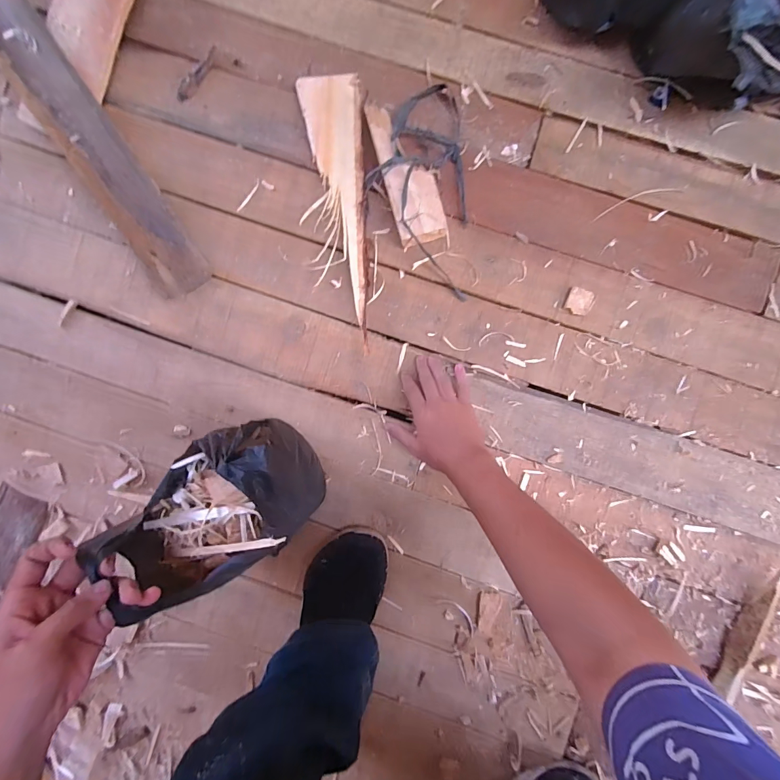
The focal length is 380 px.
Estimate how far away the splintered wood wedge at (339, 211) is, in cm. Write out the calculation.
Endpoints: (353, 73), (364, 344)
Real span ≈ 36.0 cm
Span in pixels = √((364 - 353)² + (344 - 73)²) = 271 px
Depth = focal length · real span / span in pixels = 380 · 36.0 / 271 = 50.5 cm
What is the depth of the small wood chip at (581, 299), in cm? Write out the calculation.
Endpoints: (583, 288), (574, 315)
Real span ≈ 3.7 cm
Span in pixels = √((583 - 574)² + (315 - 288)²) = 28 px
Depth = focal length · real span / span in pixels = 380 · 3.7 / 28 = 50.2 cm
